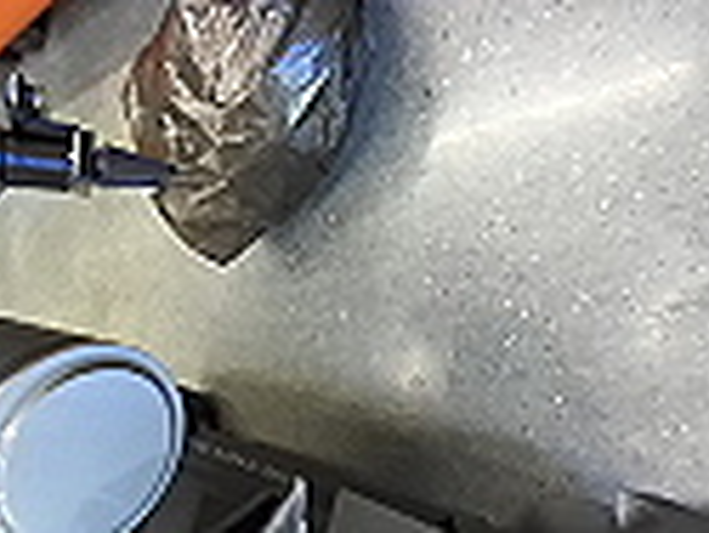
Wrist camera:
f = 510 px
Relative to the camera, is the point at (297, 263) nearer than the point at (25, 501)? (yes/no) no
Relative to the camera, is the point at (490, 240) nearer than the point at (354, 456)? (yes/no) yes
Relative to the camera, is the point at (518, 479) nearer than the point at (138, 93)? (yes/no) yes
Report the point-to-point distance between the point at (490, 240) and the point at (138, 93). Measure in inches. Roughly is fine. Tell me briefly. Going straight from the point at (490, 240) to the point at (138, 93) covers 17 inches.
